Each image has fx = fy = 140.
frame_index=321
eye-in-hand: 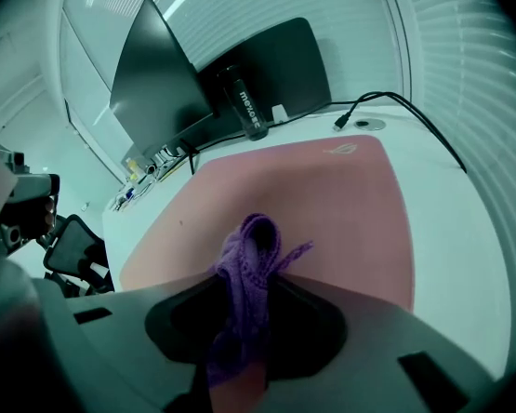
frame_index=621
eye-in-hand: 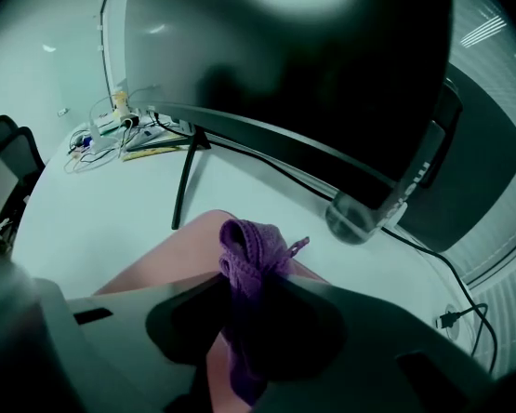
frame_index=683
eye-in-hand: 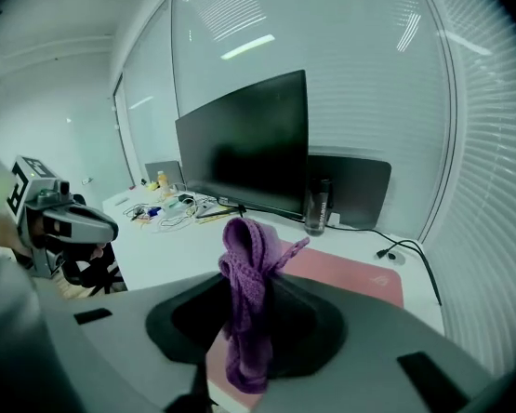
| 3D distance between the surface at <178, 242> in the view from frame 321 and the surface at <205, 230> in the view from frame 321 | 55 mm |
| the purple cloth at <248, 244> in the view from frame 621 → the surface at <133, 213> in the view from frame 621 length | 182 mm |
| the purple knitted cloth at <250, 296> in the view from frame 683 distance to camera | 77 mm |
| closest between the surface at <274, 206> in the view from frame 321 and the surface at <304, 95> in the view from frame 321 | the surface at <274, 206> in the view from frame 321 |
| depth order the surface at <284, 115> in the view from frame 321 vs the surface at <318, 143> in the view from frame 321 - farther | the surface at <284, 115> in the view from frame 321 |
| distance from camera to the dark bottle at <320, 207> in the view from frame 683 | 416 mm |
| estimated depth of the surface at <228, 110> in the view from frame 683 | 374 mm |
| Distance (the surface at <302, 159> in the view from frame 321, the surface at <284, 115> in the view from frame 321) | 233 mm |
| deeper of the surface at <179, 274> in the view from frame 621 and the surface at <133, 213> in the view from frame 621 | the surface at <133, 213> in the view from frame 621 |
